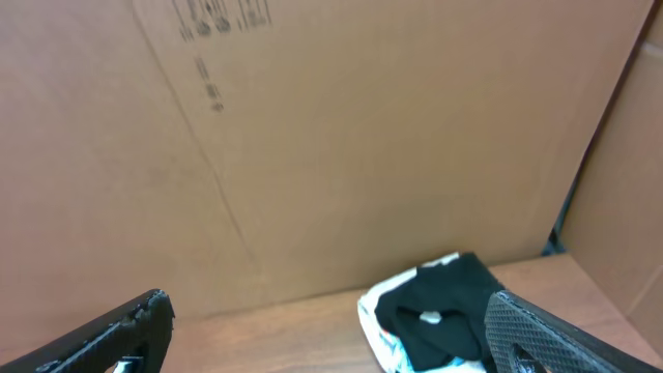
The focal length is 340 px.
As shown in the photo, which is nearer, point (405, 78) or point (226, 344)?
point (405, 78)

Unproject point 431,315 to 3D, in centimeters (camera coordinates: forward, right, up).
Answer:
(56.9, 17.5, -22.2)

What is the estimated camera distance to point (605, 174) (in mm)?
606

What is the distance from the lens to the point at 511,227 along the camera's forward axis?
2.373ft

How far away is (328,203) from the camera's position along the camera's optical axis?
24.24 inches

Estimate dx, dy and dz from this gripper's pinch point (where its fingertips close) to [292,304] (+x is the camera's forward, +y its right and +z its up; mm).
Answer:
(701, -84, -248)

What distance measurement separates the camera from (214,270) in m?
0.697

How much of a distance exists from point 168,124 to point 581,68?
0.609 m

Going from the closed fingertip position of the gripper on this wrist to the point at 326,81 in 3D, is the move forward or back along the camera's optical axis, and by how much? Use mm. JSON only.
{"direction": "forward", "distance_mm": 369}

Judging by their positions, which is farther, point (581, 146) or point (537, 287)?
point (537, 287)

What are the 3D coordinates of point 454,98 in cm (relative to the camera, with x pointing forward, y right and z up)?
(50.6, 19.0, 13.0)

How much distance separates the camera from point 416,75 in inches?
18.64

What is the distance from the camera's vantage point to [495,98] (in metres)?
0.513

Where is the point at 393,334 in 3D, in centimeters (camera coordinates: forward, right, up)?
(57.2, 11.1, -25.5)

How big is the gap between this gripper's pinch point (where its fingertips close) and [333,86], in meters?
0.414

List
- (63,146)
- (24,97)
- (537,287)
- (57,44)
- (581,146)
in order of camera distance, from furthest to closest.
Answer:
(537,287) → (581,146) → (63,146) → (24,97) → (57,44)

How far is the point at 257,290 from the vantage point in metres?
0.755

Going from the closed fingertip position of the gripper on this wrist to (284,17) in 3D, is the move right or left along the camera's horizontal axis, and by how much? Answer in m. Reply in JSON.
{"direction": "left", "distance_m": 0.053}

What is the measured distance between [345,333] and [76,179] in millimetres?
573

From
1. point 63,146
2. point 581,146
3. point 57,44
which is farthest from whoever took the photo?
point 581,146

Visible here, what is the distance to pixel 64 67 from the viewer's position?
0.408 meters

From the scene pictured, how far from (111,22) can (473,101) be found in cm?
49.3

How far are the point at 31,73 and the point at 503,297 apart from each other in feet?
1.787

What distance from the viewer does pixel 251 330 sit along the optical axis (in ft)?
2.493

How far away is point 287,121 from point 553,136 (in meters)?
0.453

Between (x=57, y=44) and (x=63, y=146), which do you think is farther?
(x=63, y=146)

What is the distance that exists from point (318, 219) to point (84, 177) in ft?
1.271
